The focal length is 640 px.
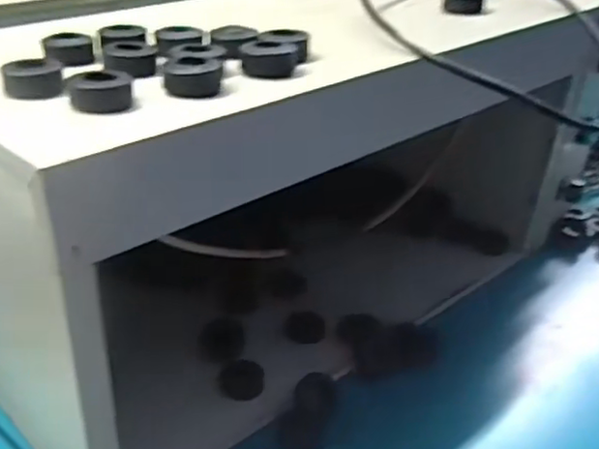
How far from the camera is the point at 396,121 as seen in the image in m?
0.523

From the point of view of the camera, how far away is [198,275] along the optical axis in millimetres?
642

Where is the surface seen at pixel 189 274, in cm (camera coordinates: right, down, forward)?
(-11.3, 5.2, 63.2)

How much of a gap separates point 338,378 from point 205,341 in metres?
0.128

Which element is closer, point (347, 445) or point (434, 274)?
point (347, 445)

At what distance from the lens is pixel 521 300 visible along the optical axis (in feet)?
2.744

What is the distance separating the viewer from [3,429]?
0.508m

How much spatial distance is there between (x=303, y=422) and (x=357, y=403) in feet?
0.190

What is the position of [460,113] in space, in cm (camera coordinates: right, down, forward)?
(12.3, -8.4, 53.3)

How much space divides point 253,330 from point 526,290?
1.304 ft

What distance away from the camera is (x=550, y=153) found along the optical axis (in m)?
0.740

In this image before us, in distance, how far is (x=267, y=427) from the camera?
0.510 metres

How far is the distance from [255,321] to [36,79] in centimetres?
32.6

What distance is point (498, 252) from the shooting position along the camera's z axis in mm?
786

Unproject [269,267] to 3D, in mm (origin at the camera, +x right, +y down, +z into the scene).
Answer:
(-35, 49, 700)

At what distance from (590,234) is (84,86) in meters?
0.686

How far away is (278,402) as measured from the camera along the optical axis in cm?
53.3

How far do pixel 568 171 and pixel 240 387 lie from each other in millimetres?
497

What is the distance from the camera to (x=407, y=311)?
0.788m
